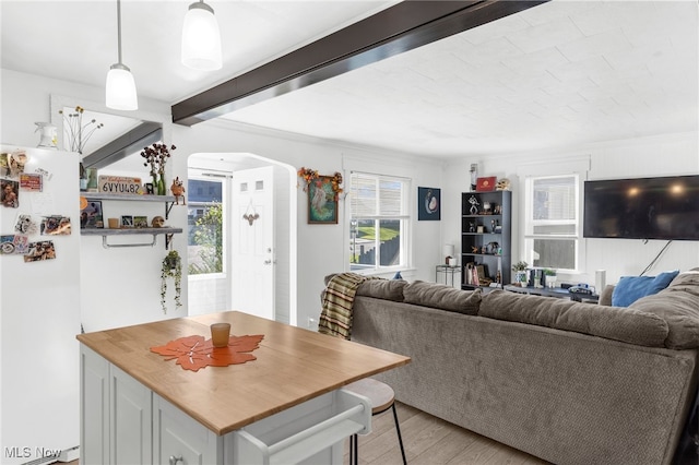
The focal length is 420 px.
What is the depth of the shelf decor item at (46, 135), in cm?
261.9
